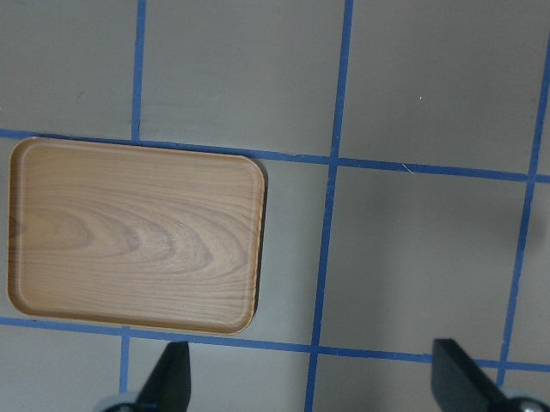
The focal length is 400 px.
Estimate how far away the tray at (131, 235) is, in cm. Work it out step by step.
Physical size ≈ 31.2 cm
Edge pixels: (9, 223), (258, 247)
Apparent size = √((258 - 9)² + (247 - 223)²) = 250 px
Depth = focal length × physical size / apparent size = 400 × 31.2 / 250 = 49.9 cm
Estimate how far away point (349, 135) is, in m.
0.484
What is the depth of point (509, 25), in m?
0.469
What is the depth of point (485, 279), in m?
0.500
